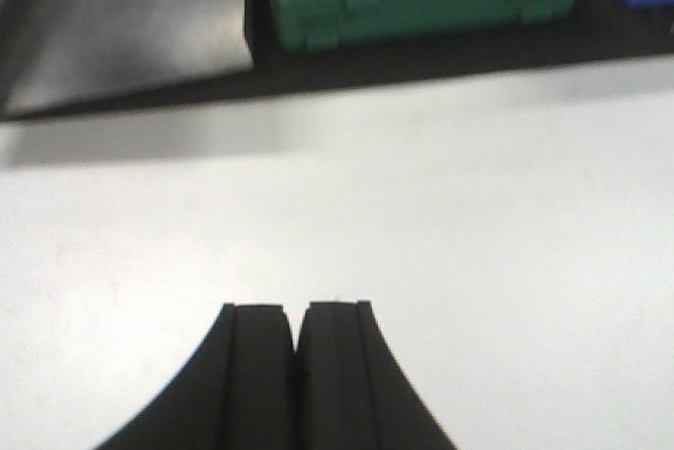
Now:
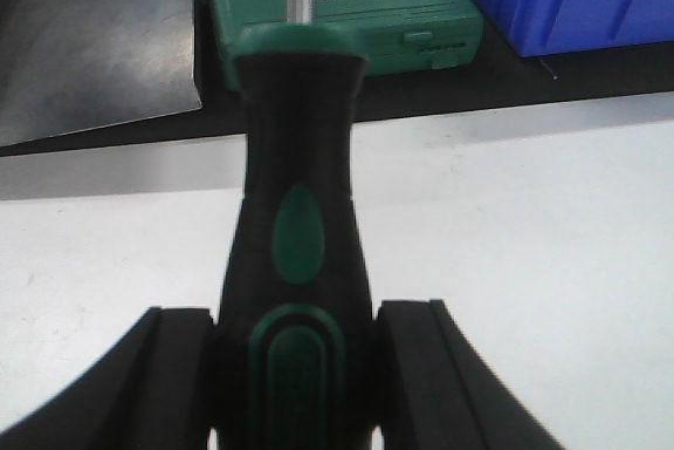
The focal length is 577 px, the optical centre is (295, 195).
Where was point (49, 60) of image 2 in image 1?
[87, 18]
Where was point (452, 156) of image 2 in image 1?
[547, 117]
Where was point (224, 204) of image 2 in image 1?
[275, 172]
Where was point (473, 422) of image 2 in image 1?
on the gripper
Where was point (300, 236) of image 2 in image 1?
moved
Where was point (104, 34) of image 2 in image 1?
out of view
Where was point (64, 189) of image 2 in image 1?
[100, 156]
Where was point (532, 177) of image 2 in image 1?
[649, 140]
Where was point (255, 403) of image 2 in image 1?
moved
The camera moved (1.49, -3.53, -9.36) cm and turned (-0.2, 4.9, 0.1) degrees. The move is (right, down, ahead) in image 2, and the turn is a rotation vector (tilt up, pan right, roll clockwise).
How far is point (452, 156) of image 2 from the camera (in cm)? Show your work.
Same point in image 1: (547, 117)
Lens distortion: small
With the camera's turn undone = (547, 117) rotated by (0.2, -4.9, -0.1) degrees = (490, 117)
Shift in y = 117 - 156 = -39 px
Pixels from centre = 117 - 195 = -78 px
Depth = (focal length * move down - pixels from centre * move ahead) / shift = (577 * (-3.53) - (-78) * (-9.36)) / (-39) = (-2036.81 - 730.08) / (-39) = -2766.89 / (-39) = 70.9 cm
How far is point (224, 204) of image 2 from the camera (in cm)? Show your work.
Same point in image 1: (275, 172)
Lens distortion: small
With the camera's turn undone = (275, 172) rotated by (0.2, -4.9, -0.1) degrees = (225, 170)
Shift in y = 170 - 204 = -34 px
Pixels from centre = 170 - 195 = -25 px
Depth = (focal length * move down - pixels from centre * move ahead) / shift = (577 * (-3.53) - (-25) * (-9.36)) / (-34) = (-2036.81 - 234) / (-34) = -2270.81 / (-34) = 66.8 cm
